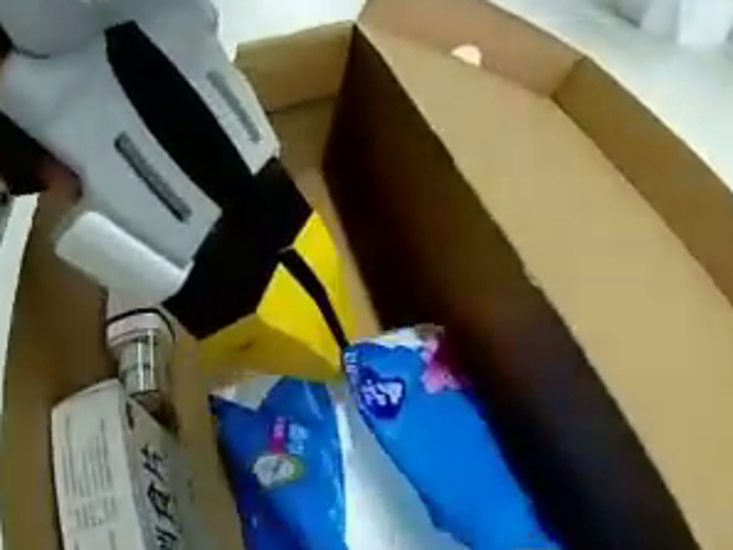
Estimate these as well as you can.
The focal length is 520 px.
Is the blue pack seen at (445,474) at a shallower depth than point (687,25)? Yes
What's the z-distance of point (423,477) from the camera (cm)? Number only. 13.6
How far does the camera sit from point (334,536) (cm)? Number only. 12.7
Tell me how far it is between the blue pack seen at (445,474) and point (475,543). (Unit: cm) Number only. 2.2
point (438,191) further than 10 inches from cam No
